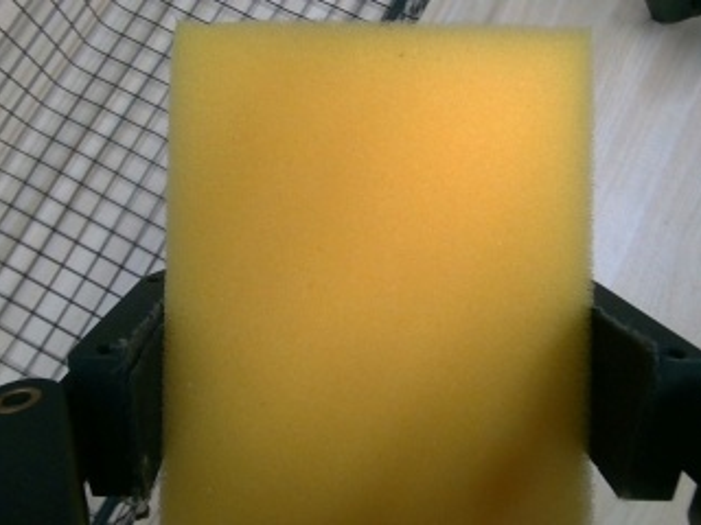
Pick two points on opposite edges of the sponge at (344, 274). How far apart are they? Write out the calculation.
True size ≈ 6.6 cm
Endpoints: (167, 273), (588, 277)
Size in the image = √((588 − 167)² + (277 − 273)²) = 421 px
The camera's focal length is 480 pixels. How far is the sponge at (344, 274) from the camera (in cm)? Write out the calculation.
Distance = focal length × true size / size in the image = 480 × 6.6 / 421 = 7.5 cm
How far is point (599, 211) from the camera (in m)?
0.232
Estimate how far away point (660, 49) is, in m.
0.243
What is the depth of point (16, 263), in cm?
22.9
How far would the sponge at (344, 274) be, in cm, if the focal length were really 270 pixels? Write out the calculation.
Distance = focal length × true size / size in the image = 270 × 6.6 / 421 = 4.2 cm
